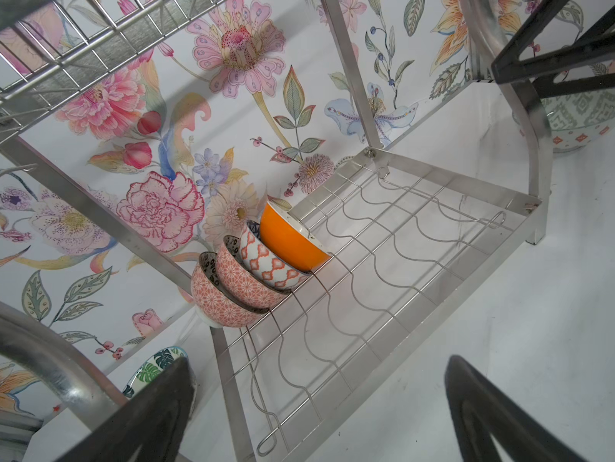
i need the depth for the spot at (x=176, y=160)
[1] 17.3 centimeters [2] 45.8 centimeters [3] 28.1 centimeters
2
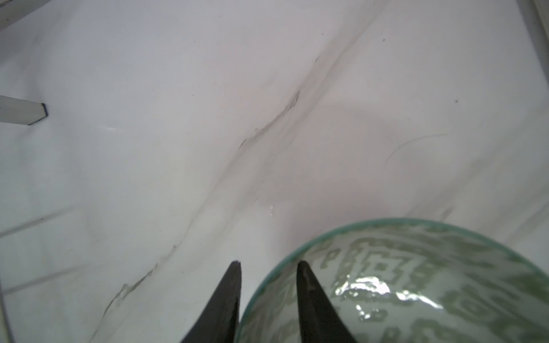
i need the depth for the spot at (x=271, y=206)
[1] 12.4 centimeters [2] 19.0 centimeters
1
